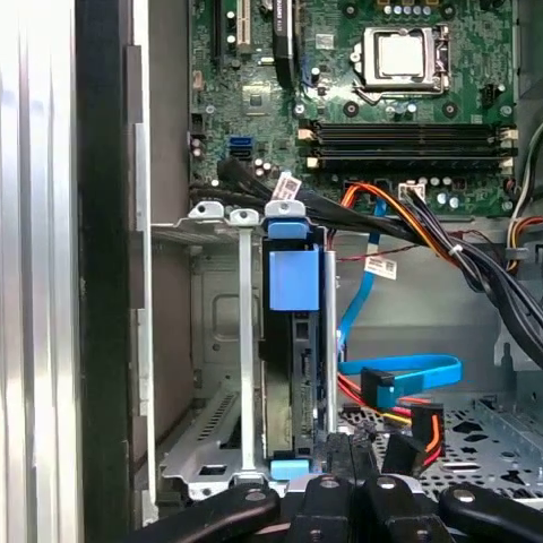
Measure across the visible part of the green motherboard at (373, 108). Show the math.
Actual size ≈ 24.2 cm
Opposite edges: (190, 108), (514, 108)
Size in the image = 514 - 190 = 324 px
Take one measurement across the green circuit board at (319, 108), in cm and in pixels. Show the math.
Actual size ≈ 24.2 cm
Opposite edges: (190, 108), (514, 108)
Size in the image = 514 - 190 = 324 px
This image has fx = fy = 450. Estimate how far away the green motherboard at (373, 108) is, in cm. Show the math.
Distance from the camera = focal length * actual size / size in the image = 450 * 24.2 / 324 = 33.6 cm
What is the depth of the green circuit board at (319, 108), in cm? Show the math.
Distance from the camera = focal length * actual size / size in the image = 450 * 24.2 / 324 = 33.6 cm
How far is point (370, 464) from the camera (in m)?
0.140
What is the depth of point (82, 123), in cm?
17.5
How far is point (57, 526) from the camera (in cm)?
35.2
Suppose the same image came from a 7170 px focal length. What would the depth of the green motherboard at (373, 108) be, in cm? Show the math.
Distance from the camera = focal length * actual size / size in the image = 7170 * 24.2 / 324 = 535.5 cm
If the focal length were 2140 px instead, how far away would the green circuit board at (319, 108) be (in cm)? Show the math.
Distance from the camera = focal length * actual size / size in the image = 2140 * 24.2 / 324 = 159.8 cm
